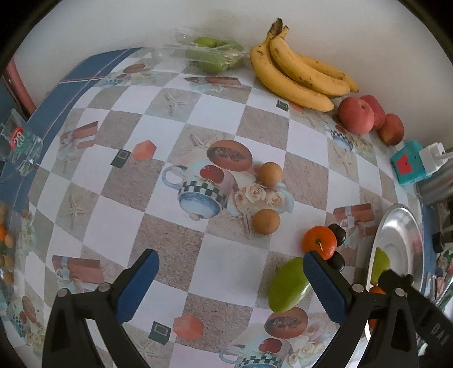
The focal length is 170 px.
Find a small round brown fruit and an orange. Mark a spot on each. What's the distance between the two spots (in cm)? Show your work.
Small round brown fruit: pixel (266, 220), depth ≈ 15.5 cm
Orange: pixel (320, 239), depth ≈ 14.9 cm
Offset across the image ≈ 5.7 cm
Depth offset = 15.5 - 14.9 = 0.6 cm
Total distance = √(offset across the image² + depth offset²) = √(5.7² + 0.6²) = 5.7 cm
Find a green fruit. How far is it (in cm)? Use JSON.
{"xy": [290, 285], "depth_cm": 12.9}
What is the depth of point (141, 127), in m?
0.19
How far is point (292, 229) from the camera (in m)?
0.18
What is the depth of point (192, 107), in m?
0.21
